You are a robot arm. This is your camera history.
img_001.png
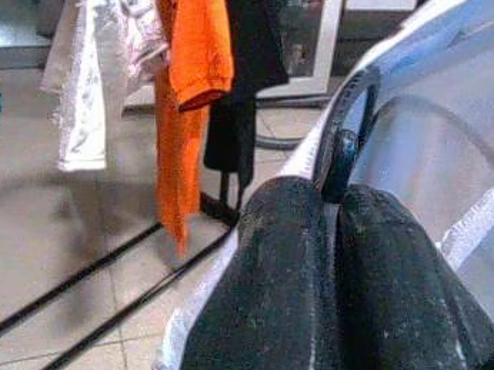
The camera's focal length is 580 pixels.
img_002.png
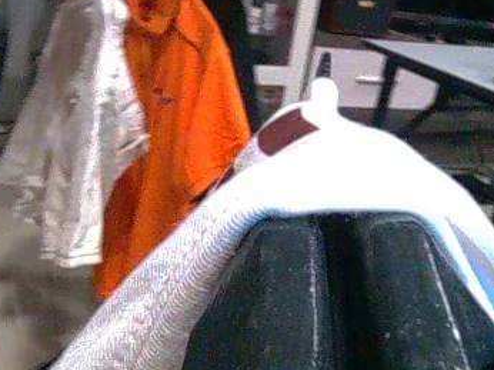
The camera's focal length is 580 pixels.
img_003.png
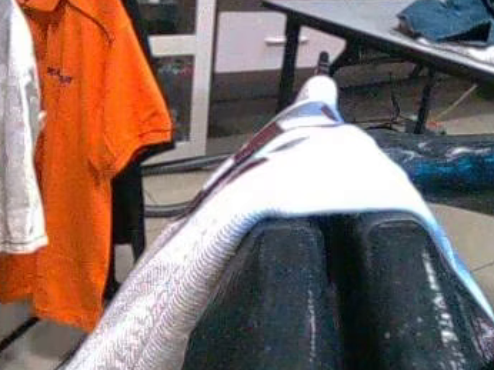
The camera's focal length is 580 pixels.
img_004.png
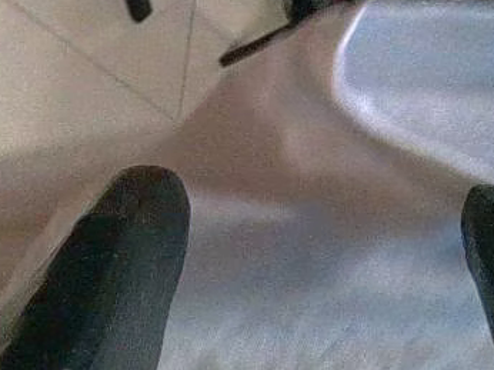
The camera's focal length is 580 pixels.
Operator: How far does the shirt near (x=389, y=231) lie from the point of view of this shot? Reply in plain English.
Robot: The camera sees the shirt near (x=389, y=231) at a depth of 109 millimetres.
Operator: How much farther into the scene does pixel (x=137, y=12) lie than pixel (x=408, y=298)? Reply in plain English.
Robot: Relative to pixel (x=408, y=298), pixel (x=137, y=12) is further back by 979 millimetres.
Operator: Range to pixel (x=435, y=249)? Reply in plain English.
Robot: Seen from the camera, pixel (x=435, y=249) lies at a depth of 108 millimetres.
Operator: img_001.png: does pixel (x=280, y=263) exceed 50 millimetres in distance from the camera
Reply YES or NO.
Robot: YES.
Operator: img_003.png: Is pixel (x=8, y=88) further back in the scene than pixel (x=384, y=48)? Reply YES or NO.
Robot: NO.
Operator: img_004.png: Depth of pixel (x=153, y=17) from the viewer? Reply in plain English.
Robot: The picture puts pixel (x=153, y=17) at a depth of 1159 millimetres.
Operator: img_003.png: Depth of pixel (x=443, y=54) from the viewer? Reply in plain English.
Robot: In camera coordinates, pixel (x=443, y=54) has a depth of 909 millimetres.
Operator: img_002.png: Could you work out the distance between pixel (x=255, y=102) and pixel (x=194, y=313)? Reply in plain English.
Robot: From pixel (x=255, y=102) to pixel (x=194, y=313) it is 863 millimetres.
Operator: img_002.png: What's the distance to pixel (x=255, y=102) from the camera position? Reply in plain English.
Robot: Looking through the camera, pixel (x=255, y=102) is about 931 millimetres away.
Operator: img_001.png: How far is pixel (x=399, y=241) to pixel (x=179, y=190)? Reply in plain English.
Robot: Measured in 3D, the distance from pixel (x=399, y=241) to pixel (x=179, y=190) is 999 millimetres.
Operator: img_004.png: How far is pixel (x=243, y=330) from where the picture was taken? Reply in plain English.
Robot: In camera coordinates, pixel (x=243, y=330) has a depth of 121 millimetres.
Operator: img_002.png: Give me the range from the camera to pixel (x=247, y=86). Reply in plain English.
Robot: From where the picture was taken, pixel (x=247, y=86) is about 921 millimetres away.
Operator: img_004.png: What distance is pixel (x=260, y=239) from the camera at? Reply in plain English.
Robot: Pixel (x=260, y=239) is at a depth of 117 millimetres.
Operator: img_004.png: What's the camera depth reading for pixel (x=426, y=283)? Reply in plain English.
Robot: The picture puts pixel (x=426, y=283) at a depth of 111 millimetres.
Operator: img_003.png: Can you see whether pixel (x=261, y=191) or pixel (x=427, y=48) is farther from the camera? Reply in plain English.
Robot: Of pixel (x=261, y=191) and pixel (x=427, y=48), the camera is farther from pixel (x=427, y=48).
